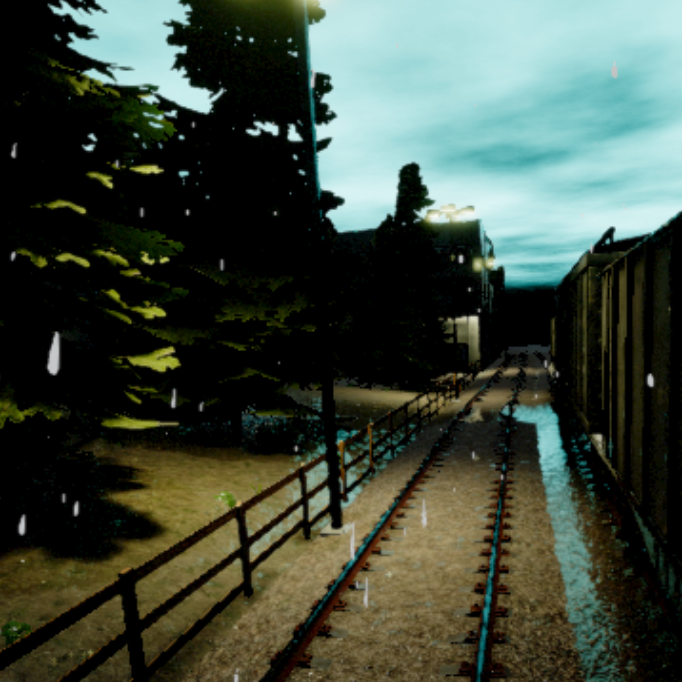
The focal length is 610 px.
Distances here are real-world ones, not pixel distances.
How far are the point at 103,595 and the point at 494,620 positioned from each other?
14.2 feet

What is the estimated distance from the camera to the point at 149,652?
22.3ft

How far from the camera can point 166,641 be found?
709 cm

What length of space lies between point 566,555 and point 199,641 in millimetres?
5647

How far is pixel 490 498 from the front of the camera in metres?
12.3

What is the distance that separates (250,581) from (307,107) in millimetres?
7810

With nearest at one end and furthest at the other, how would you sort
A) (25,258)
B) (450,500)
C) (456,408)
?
(25,258), (450,500), (456,408)

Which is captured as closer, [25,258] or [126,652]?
[126,652]

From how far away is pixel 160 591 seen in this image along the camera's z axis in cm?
820

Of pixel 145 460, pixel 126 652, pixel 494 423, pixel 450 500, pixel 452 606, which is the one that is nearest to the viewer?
pixel 126 652

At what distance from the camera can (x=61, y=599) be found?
7526 millimetres

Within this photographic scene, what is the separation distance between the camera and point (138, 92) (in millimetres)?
11461

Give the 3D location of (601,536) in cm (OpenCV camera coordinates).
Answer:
(438, 329, 948)

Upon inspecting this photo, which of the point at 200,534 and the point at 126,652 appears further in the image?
the point at 200,534

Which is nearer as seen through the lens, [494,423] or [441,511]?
[441,511]

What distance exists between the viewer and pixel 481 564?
8684mm

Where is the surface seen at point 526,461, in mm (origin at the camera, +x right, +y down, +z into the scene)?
(5107, 3350, 15975)

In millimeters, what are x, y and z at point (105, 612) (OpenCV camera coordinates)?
(-2881, 3367, 7350)

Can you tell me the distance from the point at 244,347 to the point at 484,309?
193 feet

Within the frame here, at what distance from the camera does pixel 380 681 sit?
5.78 m

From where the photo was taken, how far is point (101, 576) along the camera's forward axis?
8289mm

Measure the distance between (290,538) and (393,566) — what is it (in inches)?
113

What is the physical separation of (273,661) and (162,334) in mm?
11491
